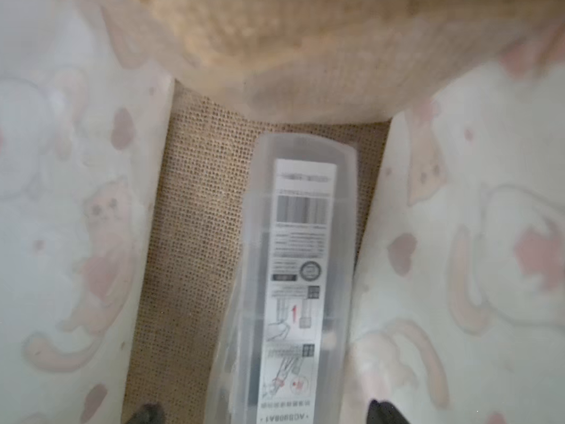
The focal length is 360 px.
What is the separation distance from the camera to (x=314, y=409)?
0.470 feet

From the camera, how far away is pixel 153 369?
179 millimetres

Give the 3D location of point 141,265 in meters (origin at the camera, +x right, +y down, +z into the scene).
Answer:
(-0.066, 0.023, 0.163)

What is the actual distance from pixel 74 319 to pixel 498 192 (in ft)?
0.460

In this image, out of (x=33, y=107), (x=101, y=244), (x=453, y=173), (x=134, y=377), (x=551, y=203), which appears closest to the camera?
(x=551, y=203)

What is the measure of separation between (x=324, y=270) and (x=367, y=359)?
1.60 inches

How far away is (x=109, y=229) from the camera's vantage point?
0.457 ft

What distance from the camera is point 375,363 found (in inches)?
5.65

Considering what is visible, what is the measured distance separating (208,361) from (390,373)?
0.089 m

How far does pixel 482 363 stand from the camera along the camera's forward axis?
96mm

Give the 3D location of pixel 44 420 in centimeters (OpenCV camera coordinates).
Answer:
(-8.2, 6.7, 11.9)

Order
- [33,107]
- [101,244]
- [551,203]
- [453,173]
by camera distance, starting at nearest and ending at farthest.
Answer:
[551,203]
[33,107]
[453,173]
[101,244]

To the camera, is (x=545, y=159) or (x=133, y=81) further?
(x=133, y=81)

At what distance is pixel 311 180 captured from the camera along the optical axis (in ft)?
0.448

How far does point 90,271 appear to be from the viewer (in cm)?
13.2

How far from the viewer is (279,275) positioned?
5.32 inches

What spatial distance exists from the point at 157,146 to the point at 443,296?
12.8 centimetres

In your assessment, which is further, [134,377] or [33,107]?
[134,377]

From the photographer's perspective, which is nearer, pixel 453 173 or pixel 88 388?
pixel 453 173

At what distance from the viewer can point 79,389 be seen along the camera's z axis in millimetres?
133

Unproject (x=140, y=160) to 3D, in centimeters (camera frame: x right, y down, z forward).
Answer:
(-6.1, -2.1, 15.0)

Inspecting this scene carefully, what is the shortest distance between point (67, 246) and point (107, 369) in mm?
59

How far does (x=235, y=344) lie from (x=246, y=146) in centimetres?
8.7
